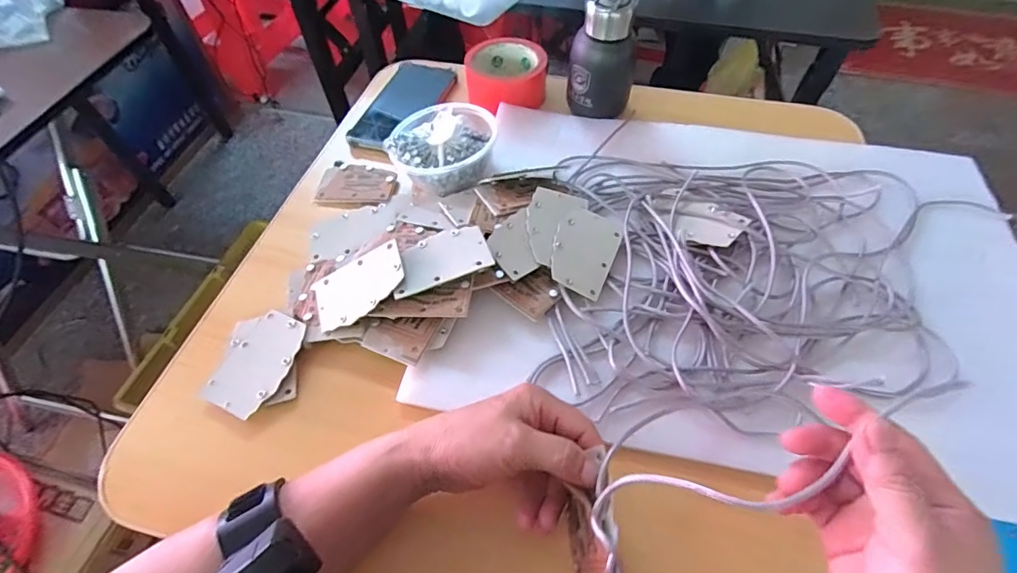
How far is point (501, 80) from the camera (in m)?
0.57
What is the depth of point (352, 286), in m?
0.41
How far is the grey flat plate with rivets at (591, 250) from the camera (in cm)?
43.1
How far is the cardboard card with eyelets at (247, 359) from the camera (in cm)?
39.2
